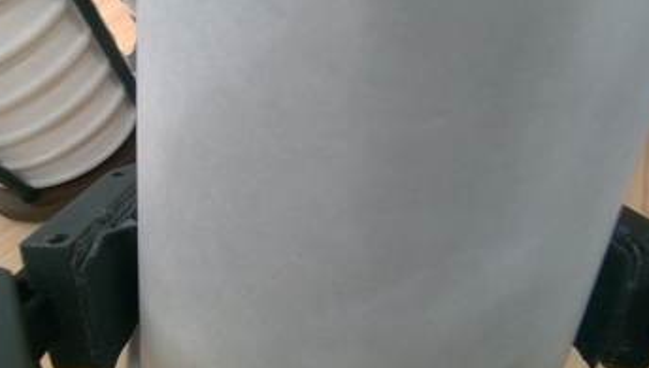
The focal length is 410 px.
In this photo, of the spot at <55, 150> and the spot at <323, 304>, the more distant one is the spot at <55, 150>.
Along the camera's viewing axis, the spot at <621, 234> is 6.6 cm out.
Of the spot at <91, 234> and the spot at <129, 151>, nearest the camera position is the spot at <91, 234>.
From where the picture was taken, the spot at <0, 110> is about 14.4 cm away.
Going straight from the spot at <0, 110> to the spot at <91, 234> covers 11.8 cm.
The range from the camera to the spot at <6, 144> is 15.4 cm.
The vector from the spot at <323, 304> to the spot at <6, 144> has a length of 16.5 cm.
